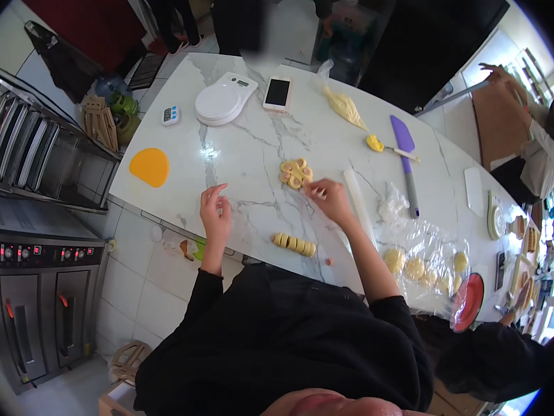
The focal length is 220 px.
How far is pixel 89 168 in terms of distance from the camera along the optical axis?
1521 mm

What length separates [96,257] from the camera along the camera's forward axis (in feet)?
3.527

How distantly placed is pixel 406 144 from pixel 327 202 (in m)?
0.370

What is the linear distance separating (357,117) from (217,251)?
0.527m

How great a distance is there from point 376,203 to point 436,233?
0.238 metres

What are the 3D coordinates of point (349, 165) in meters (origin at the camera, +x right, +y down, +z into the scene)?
(0.196, -0.113, 0.546)

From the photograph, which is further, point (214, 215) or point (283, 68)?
point (283, 68)

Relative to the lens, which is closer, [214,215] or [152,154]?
[214,215]

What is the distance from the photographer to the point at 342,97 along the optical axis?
541 millimetres

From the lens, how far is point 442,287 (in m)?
0.456

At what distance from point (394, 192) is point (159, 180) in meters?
0.642

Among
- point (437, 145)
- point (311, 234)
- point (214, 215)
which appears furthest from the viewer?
point (437, 145)

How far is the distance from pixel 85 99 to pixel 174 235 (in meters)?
1.448

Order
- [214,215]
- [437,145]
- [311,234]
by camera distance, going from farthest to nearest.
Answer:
[437,145], [311,234], [214,215]

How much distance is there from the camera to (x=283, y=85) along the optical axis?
1.892 feet

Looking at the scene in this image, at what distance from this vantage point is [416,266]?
47.3 centimetres

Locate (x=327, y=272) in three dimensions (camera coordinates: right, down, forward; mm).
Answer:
(126, 157, 502)

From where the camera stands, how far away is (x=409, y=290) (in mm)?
456

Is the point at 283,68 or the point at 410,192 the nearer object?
the point at 410,192

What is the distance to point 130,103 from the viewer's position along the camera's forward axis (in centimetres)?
133.2

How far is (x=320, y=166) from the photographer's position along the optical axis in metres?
0.545

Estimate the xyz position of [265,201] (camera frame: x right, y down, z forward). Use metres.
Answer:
(-0.029, -0.017, 0.529)

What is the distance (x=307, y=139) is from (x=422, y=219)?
1.353ft
